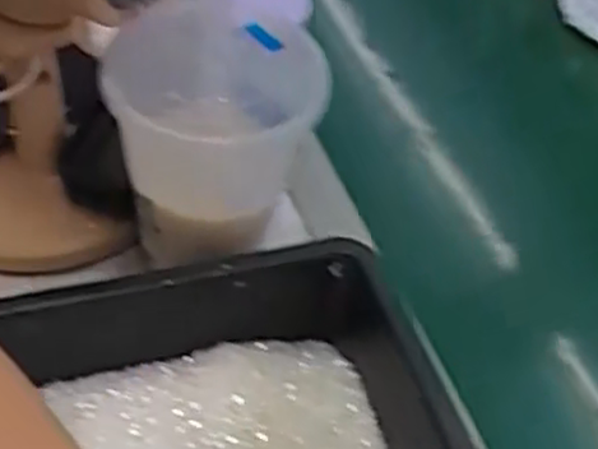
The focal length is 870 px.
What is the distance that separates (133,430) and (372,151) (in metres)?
0.324

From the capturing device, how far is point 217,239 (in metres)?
0.501

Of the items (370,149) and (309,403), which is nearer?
(309,403)

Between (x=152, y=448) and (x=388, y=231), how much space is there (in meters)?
0.380

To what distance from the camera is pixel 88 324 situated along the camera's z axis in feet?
1.457

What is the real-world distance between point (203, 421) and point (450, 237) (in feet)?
1.273

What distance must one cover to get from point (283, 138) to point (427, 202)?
0.333m

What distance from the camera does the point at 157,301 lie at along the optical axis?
450 millimetres

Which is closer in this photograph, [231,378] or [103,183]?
[231,378]

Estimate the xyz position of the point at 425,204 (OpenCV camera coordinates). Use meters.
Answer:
(0.106, -0.017, 0.755)

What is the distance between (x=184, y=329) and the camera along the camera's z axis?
0.473 m

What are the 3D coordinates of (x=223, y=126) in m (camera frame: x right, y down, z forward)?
(-0.036, -0.046, 0.411)

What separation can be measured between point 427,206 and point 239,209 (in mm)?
312

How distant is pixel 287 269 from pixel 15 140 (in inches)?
8.50

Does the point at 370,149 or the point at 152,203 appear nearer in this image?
the point at 152,203

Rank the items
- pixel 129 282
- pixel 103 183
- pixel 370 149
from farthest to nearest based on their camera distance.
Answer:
pixel 370 149
pixel 103 183
pixel 129 282

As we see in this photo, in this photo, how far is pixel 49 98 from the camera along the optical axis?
525 mm

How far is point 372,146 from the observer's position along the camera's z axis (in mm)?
688

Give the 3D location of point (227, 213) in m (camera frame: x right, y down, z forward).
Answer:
(-0.040, -0.006, 0.477)

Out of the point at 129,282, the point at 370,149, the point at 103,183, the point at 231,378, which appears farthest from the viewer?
the point at 370,149

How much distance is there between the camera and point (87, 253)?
1.780ft

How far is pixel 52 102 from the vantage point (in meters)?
0.528

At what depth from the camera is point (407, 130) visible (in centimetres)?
68.1
